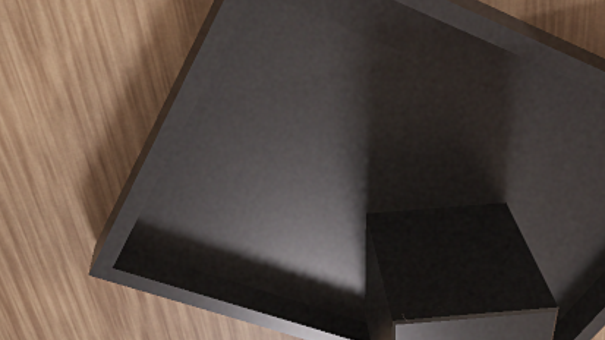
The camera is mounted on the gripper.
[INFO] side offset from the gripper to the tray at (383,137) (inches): right: 1.5
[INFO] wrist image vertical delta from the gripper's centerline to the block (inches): down: 4.2
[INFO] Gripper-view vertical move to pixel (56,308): down
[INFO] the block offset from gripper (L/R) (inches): right: 2.1
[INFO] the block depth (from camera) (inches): 8.4
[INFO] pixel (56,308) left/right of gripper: left
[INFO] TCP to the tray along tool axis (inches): 4.2
